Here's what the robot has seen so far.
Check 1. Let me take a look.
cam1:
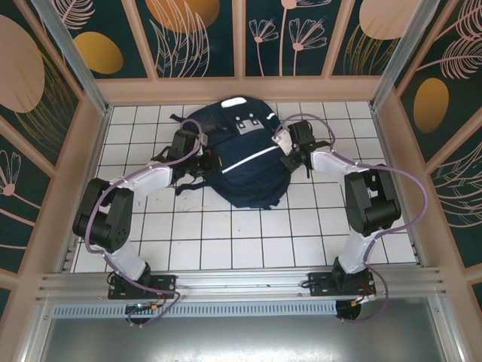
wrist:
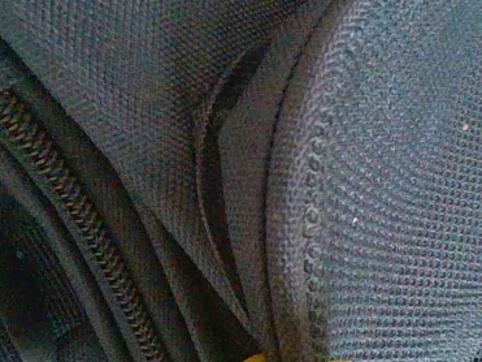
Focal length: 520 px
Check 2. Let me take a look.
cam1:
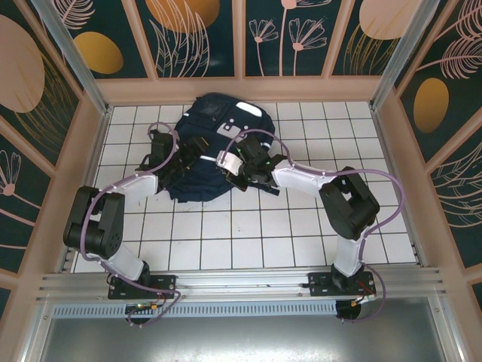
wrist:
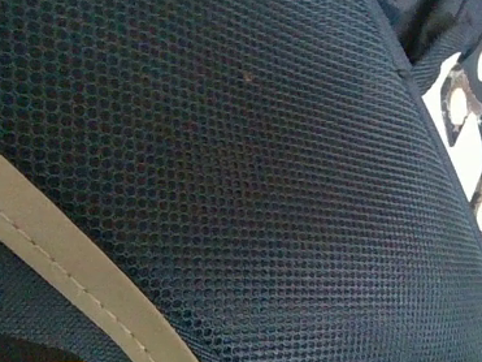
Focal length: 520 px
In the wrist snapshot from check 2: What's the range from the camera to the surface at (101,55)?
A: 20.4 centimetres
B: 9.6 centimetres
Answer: B
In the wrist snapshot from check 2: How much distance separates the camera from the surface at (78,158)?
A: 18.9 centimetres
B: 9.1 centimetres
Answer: B
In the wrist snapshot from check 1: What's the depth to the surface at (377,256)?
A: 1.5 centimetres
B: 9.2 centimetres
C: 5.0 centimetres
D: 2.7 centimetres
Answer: B
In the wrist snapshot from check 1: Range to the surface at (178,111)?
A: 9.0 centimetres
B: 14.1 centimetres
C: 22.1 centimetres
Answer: A
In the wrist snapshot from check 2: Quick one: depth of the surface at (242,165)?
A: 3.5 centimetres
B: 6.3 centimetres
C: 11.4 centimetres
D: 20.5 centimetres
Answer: C
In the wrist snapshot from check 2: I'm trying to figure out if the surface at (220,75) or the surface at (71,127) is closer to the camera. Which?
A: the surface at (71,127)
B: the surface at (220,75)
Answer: A
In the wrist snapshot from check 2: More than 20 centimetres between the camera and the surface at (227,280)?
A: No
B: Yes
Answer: A
